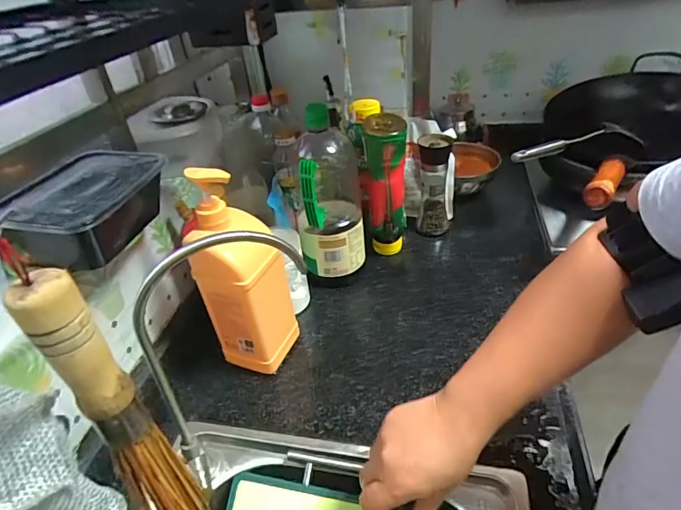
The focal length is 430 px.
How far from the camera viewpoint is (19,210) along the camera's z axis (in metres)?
0.413

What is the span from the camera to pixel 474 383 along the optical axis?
36.8 cm

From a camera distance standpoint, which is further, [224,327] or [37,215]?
[224,327]

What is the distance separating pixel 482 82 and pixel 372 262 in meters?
0.571

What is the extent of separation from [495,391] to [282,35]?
26.73 inches

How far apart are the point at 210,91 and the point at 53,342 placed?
0.791 metres

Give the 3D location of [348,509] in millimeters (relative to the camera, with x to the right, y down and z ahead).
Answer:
(8, 272, 461)

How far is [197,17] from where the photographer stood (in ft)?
1.409

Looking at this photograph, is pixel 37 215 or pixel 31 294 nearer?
pixel 31 294

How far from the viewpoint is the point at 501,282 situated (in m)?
0.707

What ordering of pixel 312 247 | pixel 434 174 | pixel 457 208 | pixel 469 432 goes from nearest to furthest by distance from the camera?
pixel 469 432 < pixel 312 247 < pixel 434 174 < pixel 457 208

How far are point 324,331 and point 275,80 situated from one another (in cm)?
62.2

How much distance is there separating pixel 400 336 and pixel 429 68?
731 mm

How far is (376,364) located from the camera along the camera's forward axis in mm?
601

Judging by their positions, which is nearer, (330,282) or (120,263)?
(120,263)

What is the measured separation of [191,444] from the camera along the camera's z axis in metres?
0.480

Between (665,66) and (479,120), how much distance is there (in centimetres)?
37.0

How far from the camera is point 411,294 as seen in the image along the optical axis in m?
0.709

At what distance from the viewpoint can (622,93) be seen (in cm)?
85.0

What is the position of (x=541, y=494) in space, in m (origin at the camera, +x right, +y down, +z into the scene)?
(0.211, 0.251, 0.452)

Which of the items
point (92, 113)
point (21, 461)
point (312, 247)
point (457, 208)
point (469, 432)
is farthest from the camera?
point (457, 208)

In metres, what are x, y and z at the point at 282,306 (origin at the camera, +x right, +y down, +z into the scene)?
(-0.085, 0.075, 0.630)

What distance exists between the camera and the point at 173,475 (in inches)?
12.38
